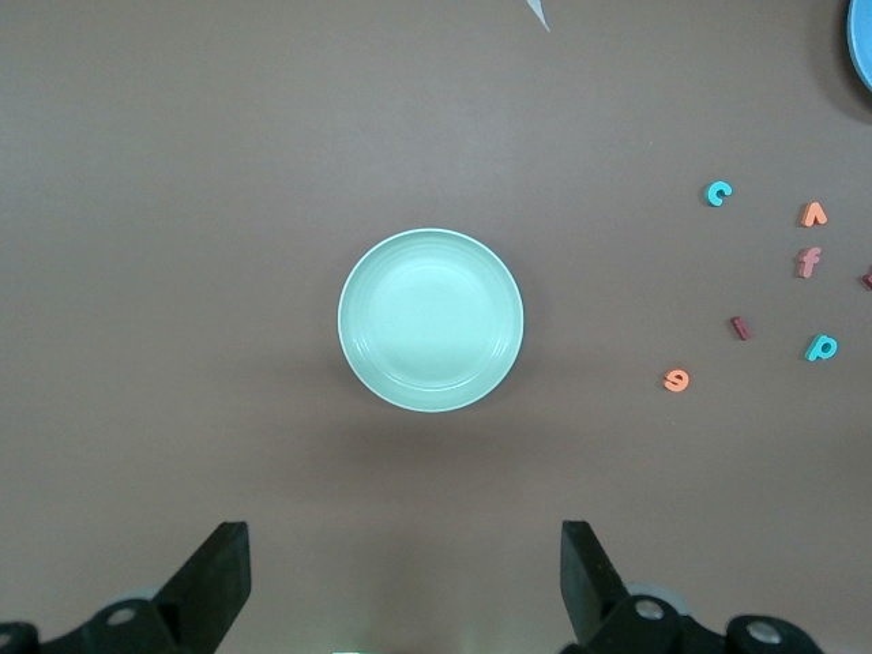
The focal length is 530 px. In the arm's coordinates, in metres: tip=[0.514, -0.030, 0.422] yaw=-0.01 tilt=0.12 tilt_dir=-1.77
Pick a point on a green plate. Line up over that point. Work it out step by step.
Green plate: at (431, 309)
Going straight down, the gripper lands at: (439, 309)
Offset right in the picture ≈ -0.008 m
Offset up in the picture ≈ 0.000 m
Picture right, in the arm's axes = (cos(yaw), sin(yaw)) = (cos(-0.01), sin(-0.01)) = (1.000, -0.010)
Picture up, in the arm's axes = (-sin(yaw), cos(yaw)) = (0.010, 1.000)
Move = offset right * picture right + offset up * picture up = -0.008 * (1.000, -0.010) + 0.000 * (0.010, 1.000) = (-0.008, 0.000) m
Goal = tip + move = (0.514, -0.030) + (-0.008, 0.000) = (0.506, -0.030) m
Length of the move = sqrt((-0.008)^2 + 0.000^2) = 0.008 m
Lined up before moving (within 0.02 m)? 0.008 < 0.02, so yes
